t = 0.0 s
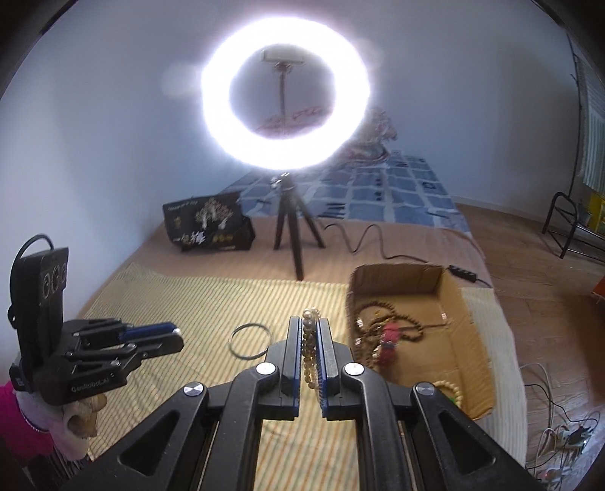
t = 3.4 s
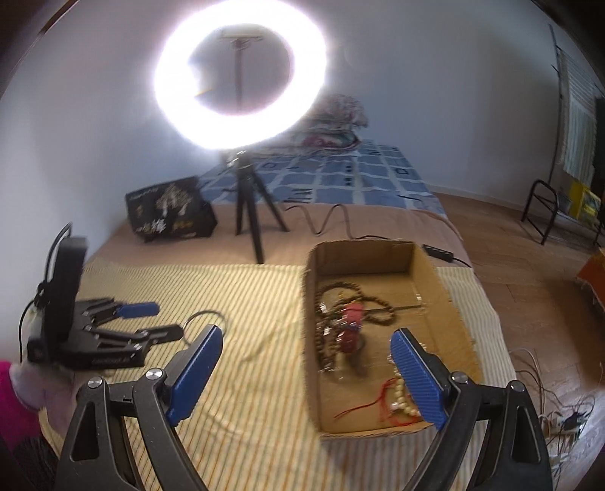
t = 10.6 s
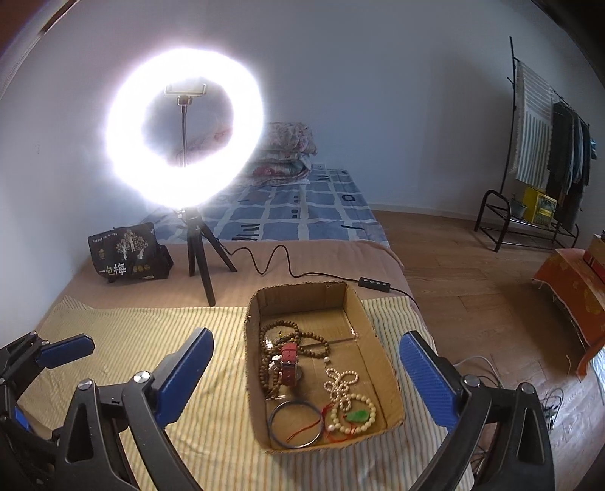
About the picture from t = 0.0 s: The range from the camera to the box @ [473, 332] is two hundred forty-three millimetres.
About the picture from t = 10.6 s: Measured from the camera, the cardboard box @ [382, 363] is two hundred seventy-nine millimetres away.
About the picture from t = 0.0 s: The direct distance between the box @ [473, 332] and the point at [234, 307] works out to three hundred eighty-eight millimetres.
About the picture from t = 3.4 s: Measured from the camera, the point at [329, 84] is one thousand one hundred ninety-six millimetres away.
